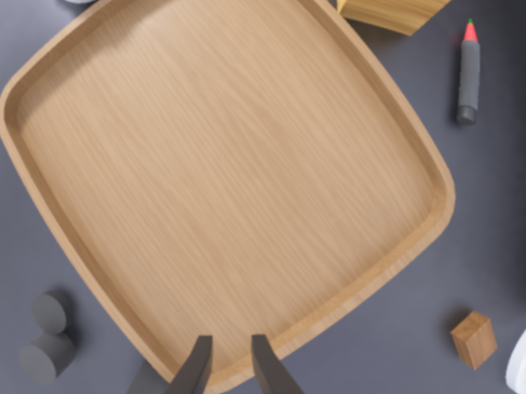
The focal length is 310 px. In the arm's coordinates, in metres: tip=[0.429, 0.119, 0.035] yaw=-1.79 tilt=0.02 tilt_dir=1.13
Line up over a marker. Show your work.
Marker: pixel (469, 79)
Where the gripper would land: (233, 307)
Offset right in the image ≈ 0.179 m
Offset up in the image ≈ 0.162 m
Image right, in the arm's axes = (cos(yaw), sin(yaw)) = (cos(-1.79), sin(-1.79)) = (-0.217, -0.976)
Image up, in the arm's axes = (-sin(yaw), cos(yaw)) = (0.976, -0.217)
Move = offset right × image right + offset up × image up = 0.179 × (-0.217, -0.976) + 0.162 × (0.976, -0.217) = (0.119, -0.210) m
Goal = tip + move = (0.429, 0.119) + (0.119, -0.210) = (0.548, -0.091) m
Distance to move = √(0.119² + (-0.210)²) = 0.241 m
Lined up already (within 0.02 m)? 0.241 ≥ 0.02, so no
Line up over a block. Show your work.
Block: pixel (474, 339)
Where the gripper would land: (233, 307)
Offset right in the image ≈ 0.187 m
Offset up in the image ≈ -0.037 m
Image right, in the arm's axes = (cos(yaw), sin(yaw)) = (cos(-1.79), sin(-1.79)) = (-0.217, -0.976)
Image up, in the arm's axes = (-sin(yaw), cos(yaw)) = (0.976, -0.217)
Move = offset right × image right + offset up × image up = 0.187 × (-0.217, -0.976) + (-0.037) × (0.976, -0.217) = (-0.077, -0.174) m
Goal = tip + move = (0.429, 0.119) + (-0.077, -0.174) = (0.352, -0.055) m
Distance to move = √((-0.077)² + (-0.174)²) = 0.190 m
Lined up already (within 0.02 m)? 0.190 ≥ 0.02, so no
